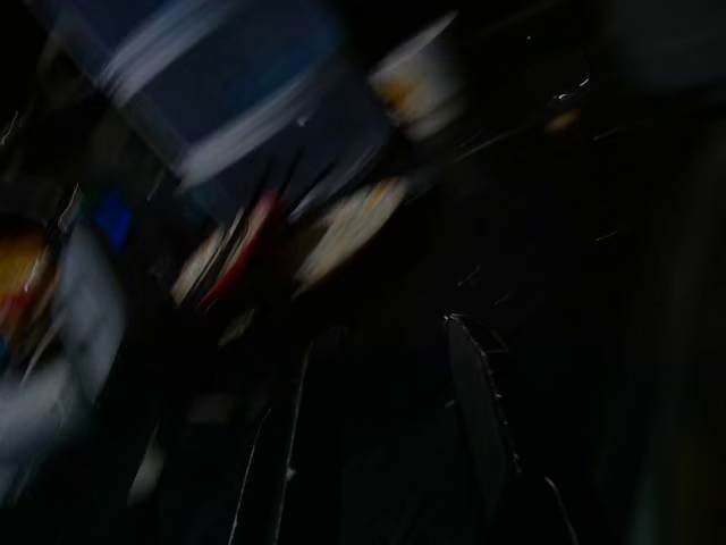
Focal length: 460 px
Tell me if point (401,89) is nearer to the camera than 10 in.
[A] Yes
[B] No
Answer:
B
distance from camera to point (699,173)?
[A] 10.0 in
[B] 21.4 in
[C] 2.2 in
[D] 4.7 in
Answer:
A
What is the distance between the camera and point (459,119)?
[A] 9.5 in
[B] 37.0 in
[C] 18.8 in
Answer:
C
